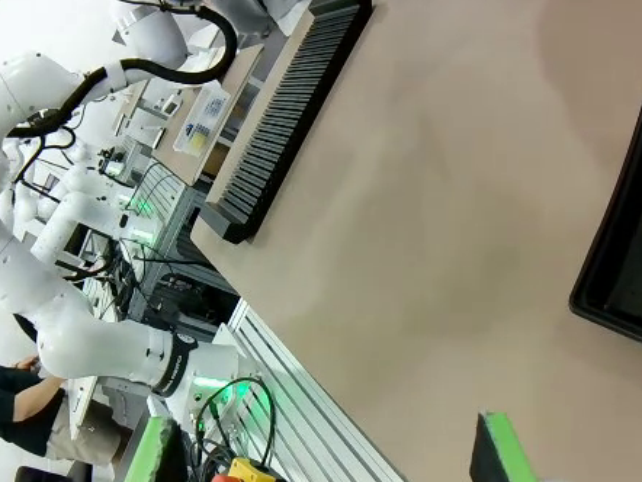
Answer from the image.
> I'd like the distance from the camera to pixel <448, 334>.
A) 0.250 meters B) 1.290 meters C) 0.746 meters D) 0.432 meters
D
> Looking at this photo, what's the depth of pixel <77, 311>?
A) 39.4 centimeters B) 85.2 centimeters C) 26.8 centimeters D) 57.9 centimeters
B
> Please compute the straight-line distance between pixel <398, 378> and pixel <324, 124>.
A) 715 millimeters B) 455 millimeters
B
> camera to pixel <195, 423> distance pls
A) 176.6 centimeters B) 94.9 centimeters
B
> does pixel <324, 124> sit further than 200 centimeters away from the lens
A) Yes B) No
B
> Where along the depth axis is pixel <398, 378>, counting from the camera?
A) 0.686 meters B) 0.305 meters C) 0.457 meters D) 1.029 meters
C
